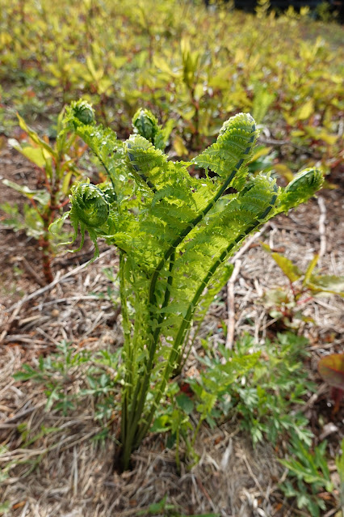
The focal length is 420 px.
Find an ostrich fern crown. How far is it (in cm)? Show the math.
Pixel: (169, 237)
Edge pixels: (124, 467), (231, 117)
Span in the image = sqrt((231 - 124)^2 + (467 - 117)^2) = 366 px
True span ≈ 33.6 cm
Depth = focal length * true span / span in the image = 420 * 33.6 / 366 = 38.6 cm
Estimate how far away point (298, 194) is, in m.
0.37
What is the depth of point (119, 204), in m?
0.41
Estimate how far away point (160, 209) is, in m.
0.36
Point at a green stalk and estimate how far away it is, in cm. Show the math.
Pixel: (190, 315)
Edge pixels: (136, 442), (274, 187)
Span in the image = sqrt((274 - 136)^2 + (442 - 187)^2) = 290 px
True span ≈ 32.9 cm
Depth = focal length * true span / span in the image = 420 * 32.9 / 290 = 47.6 cm
